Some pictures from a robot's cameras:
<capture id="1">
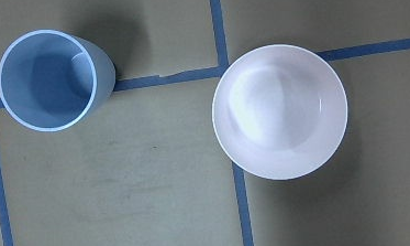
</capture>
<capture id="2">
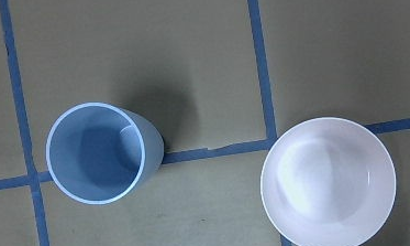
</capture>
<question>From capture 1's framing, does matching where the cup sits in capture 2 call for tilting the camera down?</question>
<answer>no</answer>
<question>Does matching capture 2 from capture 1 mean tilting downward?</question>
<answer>no</answer>
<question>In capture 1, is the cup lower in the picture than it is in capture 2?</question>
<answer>no</answer>
